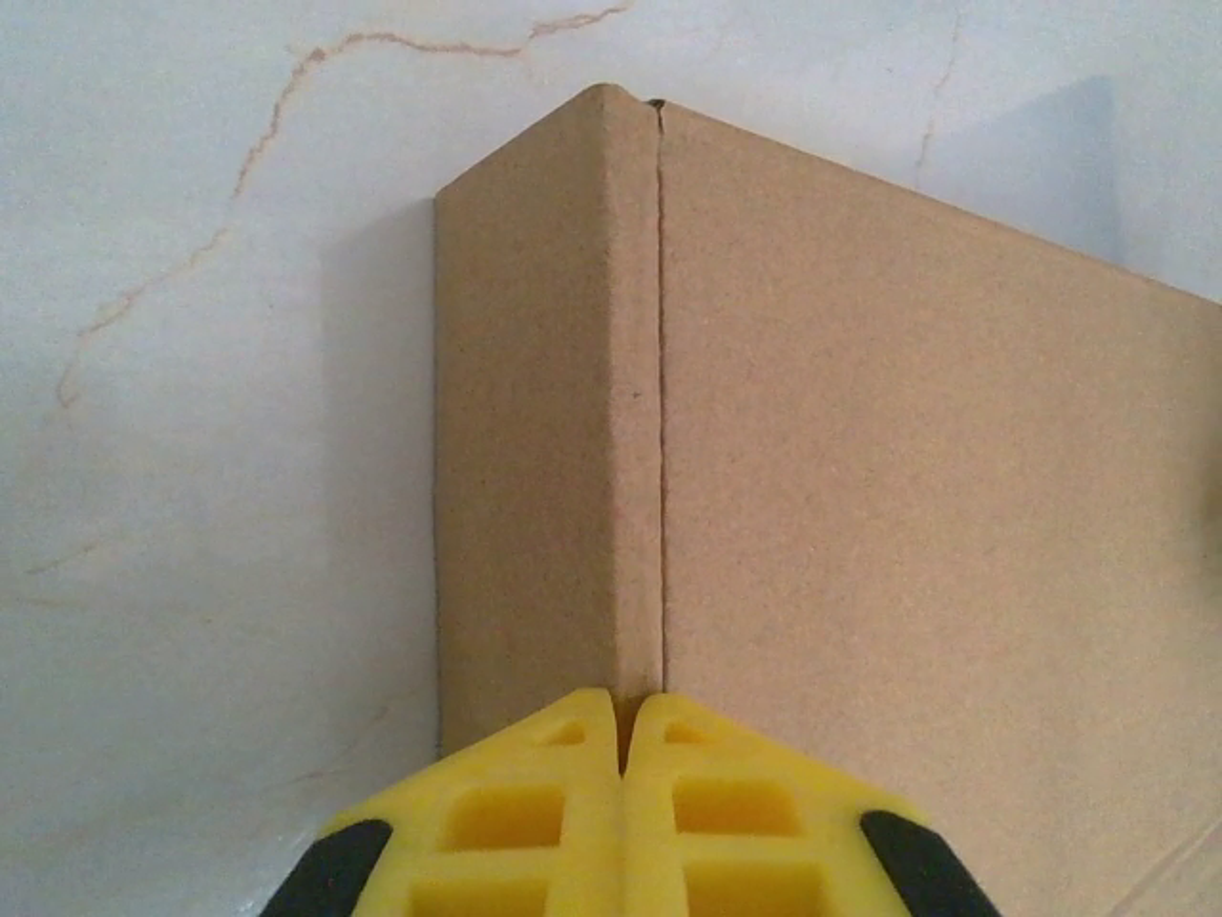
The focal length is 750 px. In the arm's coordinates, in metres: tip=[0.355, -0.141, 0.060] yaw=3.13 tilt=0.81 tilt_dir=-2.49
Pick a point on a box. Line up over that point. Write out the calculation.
Box: at (858, 478)
Where the gripper would land: (514, 690)
Gap right in the image ≈ 0.045 m
Gap up in the image ≈ 0.032 m
Image right, in the arm's axes = (cos(yaw), sin(yaw)) = (cos(3.13), sin(3.13)) = (-1.000, 0.012)
Image up, in the arm's axes = (-sin(yaw), cos(yaw)) = (-0.012, -1.000)
Move = gap right × image right + gap up × image up = 0.045 × (-1.000, 0.012) + 0.032 × (-0.012, -1.000) = (-0.045, -0.031) m
New position = tip + move = (0.355, -0.141) + (-0.045, -0.031) = (0.310, -0.172) m
Distance to move = √((-0.045)² + (-0.031)²) = 0.055 m
Lined up before moving (within 0.02 m)? 0.055 ≥ 0.02, so no
